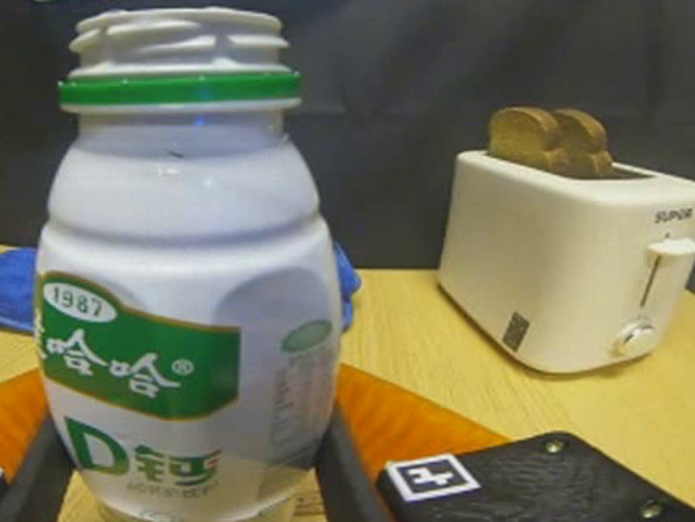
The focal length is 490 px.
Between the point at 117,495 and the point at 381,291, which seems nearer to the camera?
the point at 117,495

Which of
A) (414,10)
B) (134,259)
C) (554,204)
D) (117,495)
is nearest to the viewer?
(134,259)

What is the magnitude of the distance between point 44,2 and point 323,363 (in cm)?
49.9

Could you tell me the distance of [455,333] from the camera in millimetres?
414

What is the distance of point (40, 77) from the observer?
1.278 feet

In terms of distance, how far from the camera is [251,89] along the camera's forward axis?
0.237 ft

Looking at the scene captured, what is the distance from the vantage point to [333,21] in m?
0.419

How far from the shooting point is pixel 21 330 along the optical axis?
29.5 cm

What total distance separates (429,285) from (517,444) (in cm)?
42.1

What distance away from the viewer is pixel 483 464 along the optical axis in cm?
8.8

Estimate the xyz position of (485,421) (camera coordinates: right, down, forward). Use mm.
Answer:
(103, 120, 293)

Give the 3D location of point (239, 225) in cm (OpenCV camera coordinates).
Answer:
(-1.7, -0.6, 7.5)

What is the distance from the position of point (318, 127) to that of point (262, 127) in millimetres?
403

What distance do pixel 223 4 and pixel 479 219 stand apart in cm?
32.7

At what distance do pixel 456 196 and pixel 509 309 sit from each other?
147 millimetres

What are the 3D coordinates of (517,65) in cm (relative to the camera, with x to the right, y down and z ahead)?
(21.1, -22.2, 46.6)

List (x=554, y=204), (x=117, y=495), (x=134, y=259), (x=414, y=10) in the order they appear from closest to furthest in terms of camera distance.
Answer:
(x=134, y=259), (x=117, y=495), (x=554, y=204), (x=414, y=10)

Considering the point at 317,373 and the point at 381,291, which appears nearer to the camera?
the point at 317,373

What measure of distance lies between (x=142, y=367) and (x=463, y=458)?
0.226 ft

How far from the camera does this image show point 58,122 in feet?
1.362

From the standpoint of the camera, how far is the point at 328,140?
18.48 inches

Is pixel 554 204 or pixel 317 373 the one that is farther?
pixel 554 204

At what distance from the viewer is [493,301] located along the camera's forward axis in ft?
1.272
